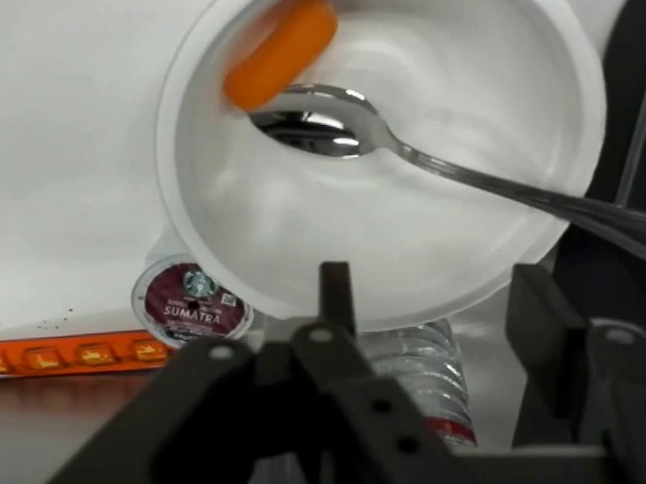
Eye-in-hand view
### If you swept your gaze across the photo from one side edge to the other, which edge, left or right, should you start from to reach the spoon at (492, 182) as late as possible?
Left.

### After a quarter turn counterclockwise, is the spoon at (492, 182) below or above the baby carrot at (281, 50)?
Above.

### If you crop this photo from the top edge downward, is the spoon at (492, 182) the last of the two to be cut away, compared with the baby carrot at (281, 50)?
Yes.

